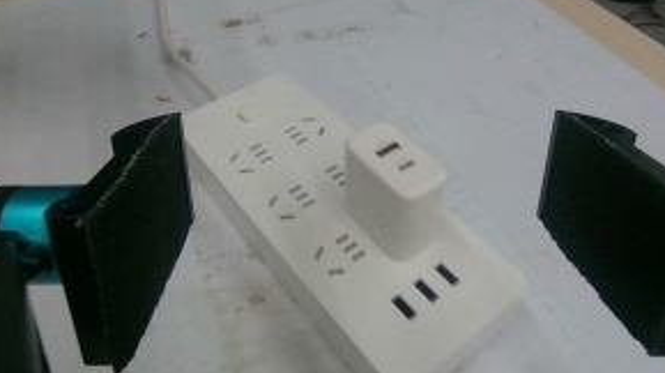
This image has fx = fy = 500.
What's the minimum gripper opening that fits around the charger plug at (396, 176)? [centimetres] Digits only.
6.0
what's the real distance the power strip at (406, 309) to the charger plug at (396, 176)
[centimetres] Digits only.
6.2
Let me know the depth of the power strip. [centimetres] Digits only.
22.7
